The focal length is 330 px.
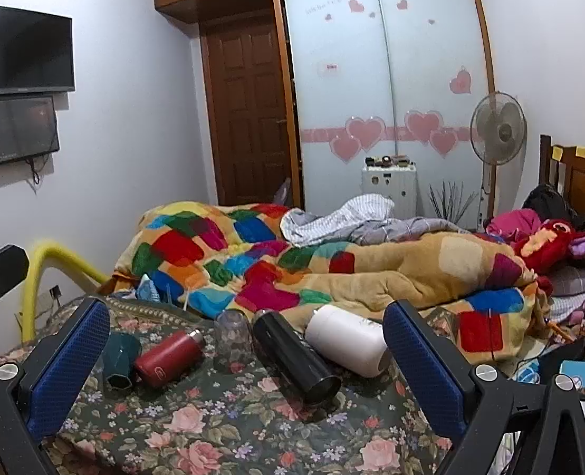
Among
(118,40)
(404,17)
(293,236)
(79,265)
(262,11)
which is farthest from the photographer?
(262,11)

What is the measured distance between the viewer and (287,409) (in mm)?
436

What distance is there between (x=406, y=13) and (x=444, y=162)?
1107 millimetres

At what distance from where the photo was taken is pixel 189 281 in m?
0.925

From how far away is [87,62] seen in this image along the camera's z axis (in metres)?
1.452

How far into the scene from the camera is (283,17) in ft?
6.454

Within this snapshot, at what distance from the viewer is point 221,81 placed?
283.2cm

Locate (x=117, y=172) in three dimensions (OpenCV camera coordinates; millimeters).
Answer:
(-1117, -409, 1852)

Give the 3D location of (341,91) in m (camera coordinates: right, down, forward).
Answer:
(0.371, -1.021, 2.141)

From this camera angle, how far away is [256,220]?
52.13 inches

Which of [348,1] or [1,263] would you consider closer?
[1,263]

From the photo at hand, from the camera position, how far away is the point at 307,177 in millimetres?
2410

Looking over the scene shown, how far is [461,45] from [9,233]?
2978 millimetres

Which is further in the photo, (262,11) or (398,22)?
(262,11)

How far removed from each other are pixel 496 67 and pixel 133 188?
275.4 cm

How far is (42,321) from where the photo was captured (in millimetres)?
1241

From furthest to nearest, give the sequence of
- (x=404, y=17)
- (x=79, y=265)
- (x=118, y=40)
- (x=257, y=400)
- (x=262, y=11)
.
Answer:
(x=262, y=11) > (x=404, y=17) > (x=118, y=40) > (x=79, y=265) > (x=257, y=400)

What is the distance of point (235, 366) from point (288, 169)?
264.1 cm

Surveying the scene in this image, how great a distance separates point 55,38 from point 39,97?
0.352 m

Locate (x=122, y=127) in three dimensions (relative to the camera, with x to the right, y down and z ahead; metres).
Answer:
(-1.116, -0.727, 1.863)

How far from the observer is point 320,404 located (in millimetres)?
440

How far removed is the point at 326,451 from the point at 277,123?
9.382 ft

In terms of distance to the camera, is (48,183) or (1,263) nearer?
(1,263)
